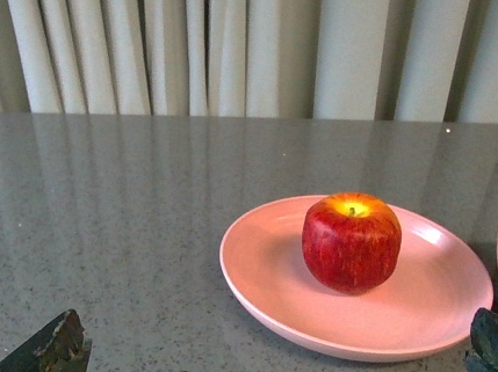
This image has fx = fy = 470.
Edge to edge, the apple at 353,242 spans 6.8 cm.
The apple at 353,242 appears at a camera distance of 31.0 cm.
